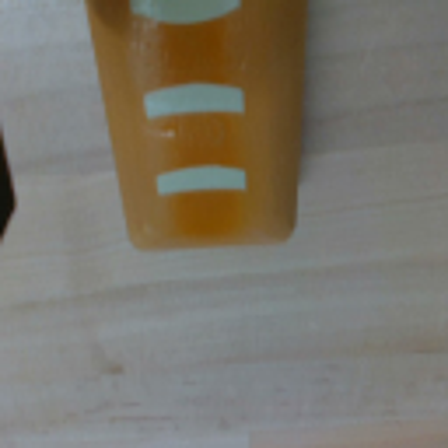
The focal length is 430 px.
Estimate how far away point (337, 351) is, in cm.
17.1
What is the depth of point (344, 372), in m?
0.18
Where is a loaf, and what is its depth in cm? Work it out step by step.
Pixel: (211, 124)
Edge pixels: (110, 124), (299, 124)
Span in the image = 299 - 110 = 189 px
Real span ~ 4.3 cm
Distance = focal length * real span / span in the image = 430 * 4.3 / 189 = 9.8 cm
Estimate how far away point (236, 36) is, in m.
0.08
